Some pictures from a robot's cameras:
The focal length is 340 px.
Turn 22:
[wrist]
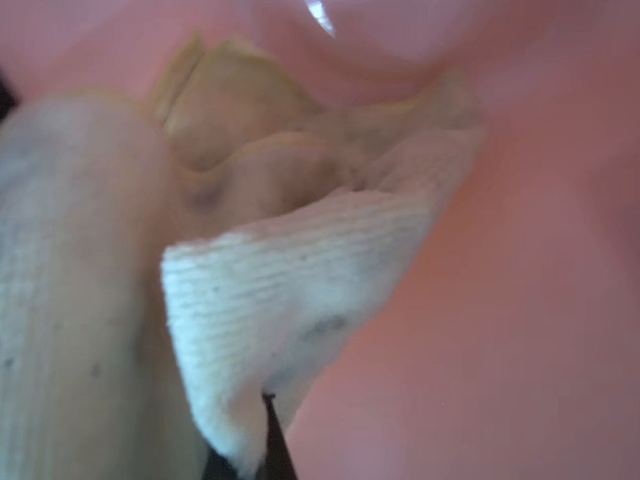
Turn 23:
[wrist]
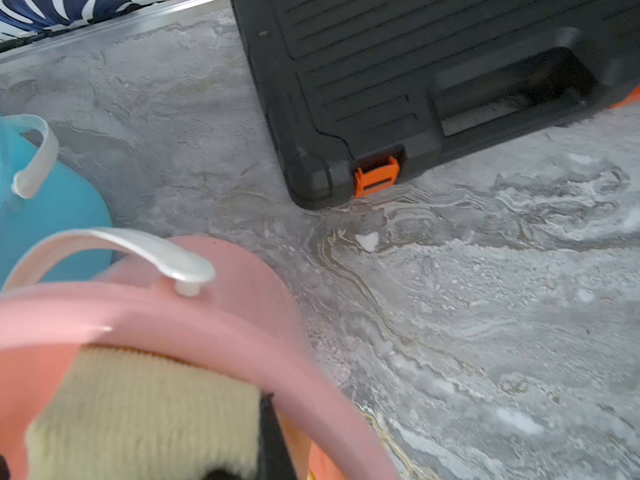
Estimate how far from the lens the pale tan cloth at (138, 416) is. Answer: approx. 0.064 m
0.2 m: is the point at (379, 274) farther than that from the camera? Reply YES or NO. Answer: YES
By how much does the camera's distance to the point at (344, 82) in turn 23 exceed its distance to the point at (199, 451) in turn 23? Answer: approx. 0.233 m
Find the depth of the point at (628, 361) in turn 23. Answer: approx. 0.331 m
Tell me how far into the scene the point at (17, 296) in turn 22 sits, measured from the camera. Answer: approx. 0.051 m
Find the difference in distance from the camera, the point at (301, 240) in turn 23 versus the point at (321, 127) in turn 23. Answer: approx. 0.062 m
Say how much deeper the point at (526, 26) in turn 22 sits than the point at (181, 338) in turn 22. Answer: approx. 0.084 m
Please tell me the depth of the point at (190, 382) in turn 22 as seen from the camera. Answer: approx. 0.064 m
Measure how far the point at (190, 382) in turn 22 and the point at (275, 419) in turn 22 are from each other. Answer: approx. 0.021 m
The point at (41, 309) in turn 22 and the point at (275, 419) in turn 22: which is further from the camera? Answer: the point at (275, 419) in turn 22
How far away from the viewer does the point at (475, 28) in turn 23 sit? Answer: approx. 0.304 m
